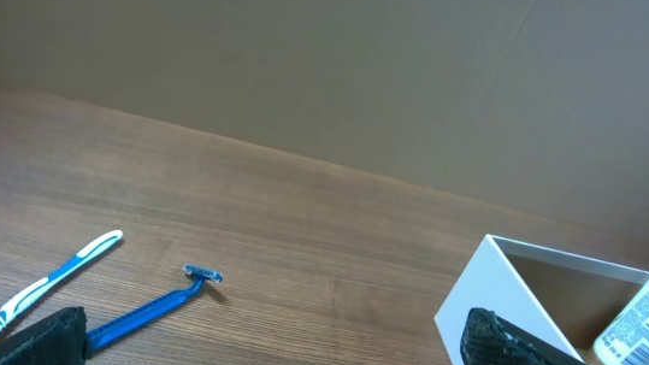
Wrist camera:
Q: What is the bottle's position relative to the fingertips, in the tool frame?
A: 29.0 cm to the right; 18.3 cm down; 16.0 cm forward.
Q: Work out how far left or right the toothbrush at 24,299 is from the claw.
A: 17.9 cm to the left.
Q: Is the toothbrush at 24,299 still farther away than 8 cm along the line the tool tip is pointing?
A: Yes.
